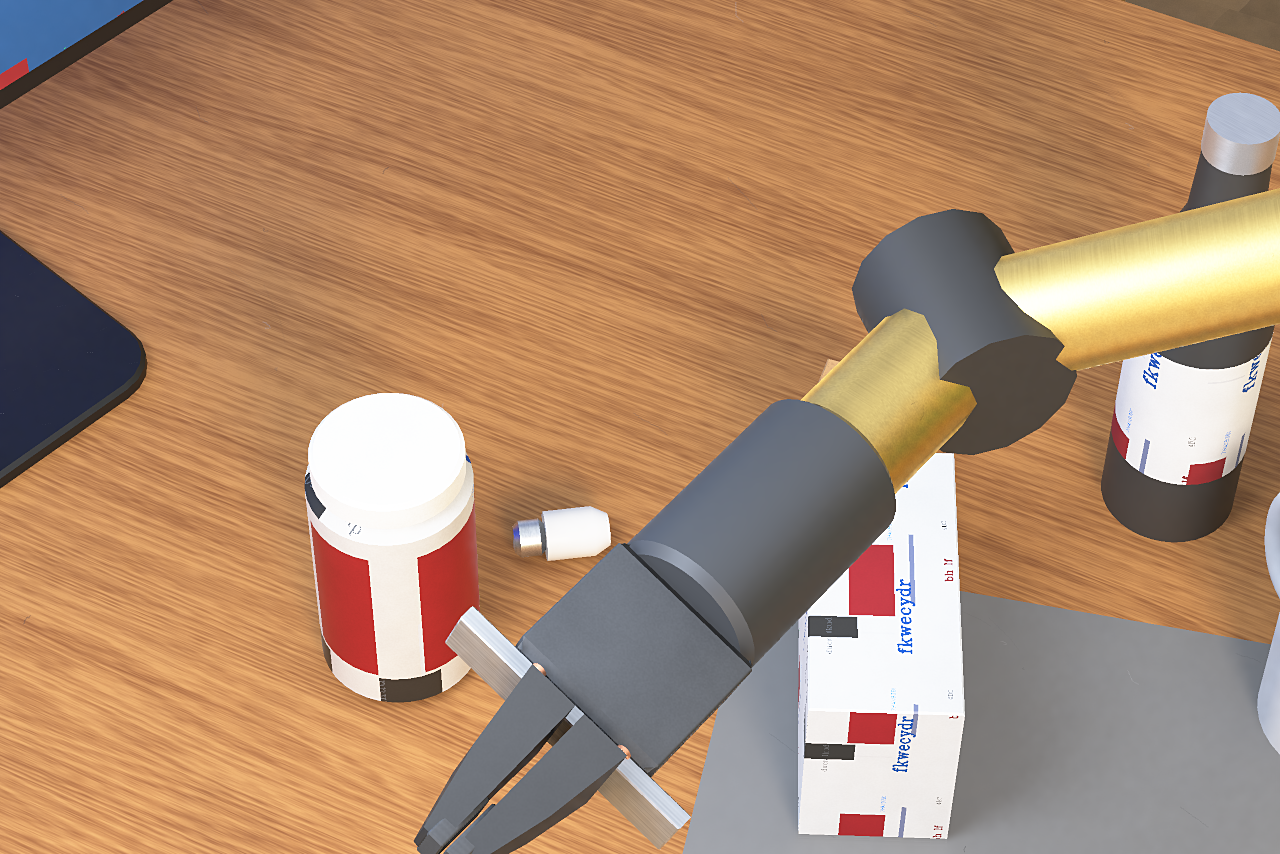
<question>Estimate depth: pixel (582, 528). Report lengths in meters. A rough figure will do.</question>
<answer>It's 1.4 m away.</answer>
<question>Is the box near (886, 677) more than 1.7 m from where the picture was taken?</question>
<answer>No</answer>
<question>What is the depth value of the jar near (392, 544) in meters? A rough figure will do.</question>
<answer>Looks like 1.3 m.</answer>
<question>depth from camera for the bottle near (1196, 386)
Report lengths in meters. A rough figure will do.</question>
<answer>I'd estimate 1.3 m.</answer>
